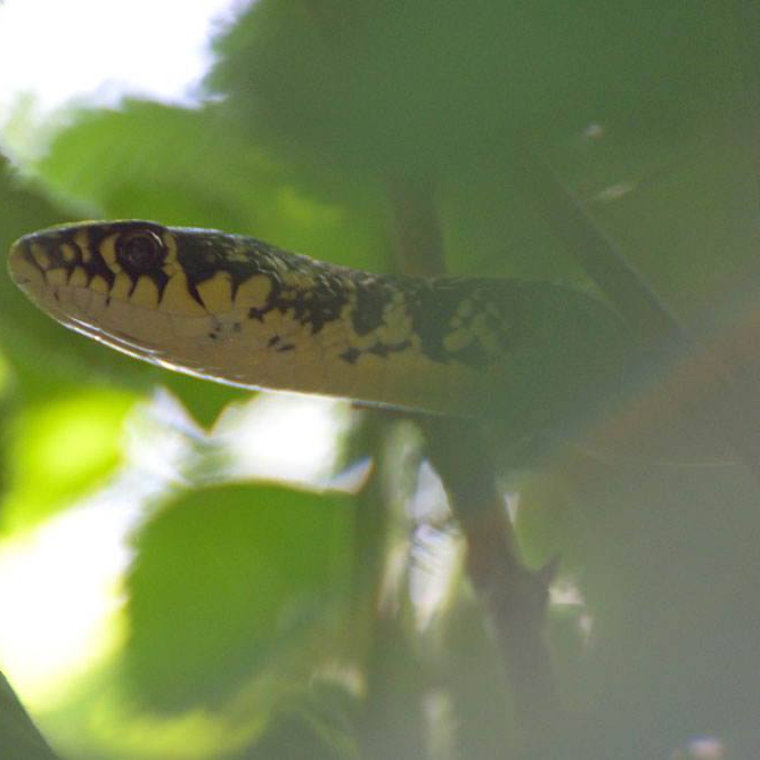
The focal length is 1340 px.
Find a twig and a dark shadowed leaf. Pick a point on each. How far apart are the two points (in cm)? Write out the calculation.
Twig: at (487, 515), depth ≈ 17.3 cm
Dark shadowed leaf: at (233, 589), depth ≈ 20.8 cm
Offset across the image ≈ 3.9 cm
Depth offset = 20.8 − 17.3 = 3.5 cm
Distance = √(offset across the image² + depth offset²) = √(3.9² + 3.5²) = 5.2 cm
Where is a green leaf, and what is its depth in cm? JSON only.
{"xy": [212, 184], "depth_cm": 19.2}
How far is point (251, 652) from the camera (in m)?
0.204
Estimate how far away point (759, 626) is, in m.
0.129
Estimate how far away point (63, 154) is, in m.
0.194
